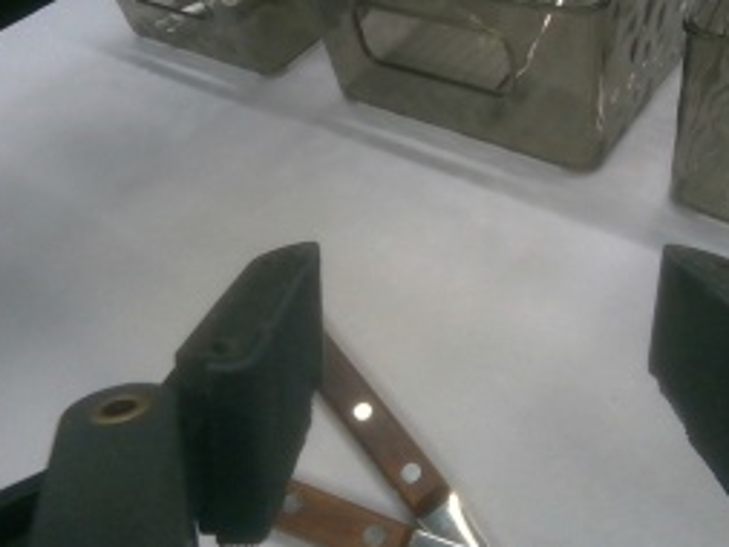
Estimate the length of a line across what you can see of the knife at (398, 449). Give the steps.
True size ≈ 1.4 cm
Edge pixels: (377, 465), (414, 438)
Size in pixels = √((414 - 377)² + (465 - 438)²) = 46 px
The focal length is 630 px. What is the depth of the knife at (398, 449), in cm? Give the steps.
Distance from the camera = focal length × true size / size in pixels = 630 × 1.4 / 46 = 19.2 cm
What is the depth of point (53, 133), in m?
0.37
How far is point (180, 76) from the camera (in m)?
0.39
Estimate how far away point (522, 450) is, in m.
0.19
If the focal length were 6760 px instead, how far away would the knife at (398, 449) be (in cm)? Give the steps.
Distance from the camera = focal length × true size / size in pixels = 6760 × 1.4 / 46 = 205.7 cm
